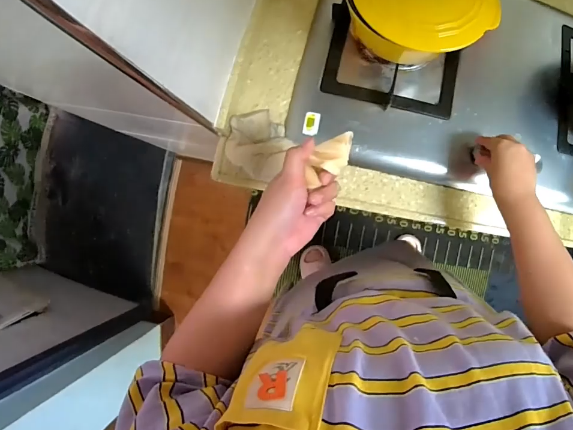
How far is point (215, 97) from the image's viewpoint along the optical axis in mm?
575

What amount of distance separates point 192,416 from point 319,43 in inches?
23.26

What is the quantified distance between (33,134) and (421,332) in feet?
6.166

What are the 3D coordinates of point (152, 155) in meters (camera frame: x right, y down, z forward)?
(-0.598, -0.245, 1.544)

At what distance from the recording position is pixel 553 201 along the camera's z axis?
0.551 meters

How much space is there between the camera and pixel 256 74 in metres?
0.616

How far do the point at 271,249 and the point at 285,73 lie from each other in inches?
14.24

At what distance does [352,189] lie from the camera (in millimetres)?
610

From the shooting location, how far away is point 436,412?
211 mm

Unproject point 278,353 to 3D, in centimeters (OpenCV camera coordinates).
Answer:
(-1.0, 11.2, 28.8)

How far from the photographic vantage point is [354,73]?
23.10 inches

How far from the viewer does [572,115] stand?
0.539m

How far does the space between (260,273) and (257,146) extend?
26.5 cm

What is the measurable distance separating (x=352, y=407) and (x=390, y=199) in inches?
16.58

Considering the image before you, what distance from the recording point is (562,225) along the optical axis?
0.555m

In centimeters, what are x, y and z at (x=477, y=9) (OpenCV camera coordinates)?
(23.9, -27.3, 38.7)

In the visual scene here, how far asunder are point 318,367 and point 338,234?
118.9 centimetres

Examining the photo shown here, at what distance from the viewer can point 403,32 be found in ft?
1.327
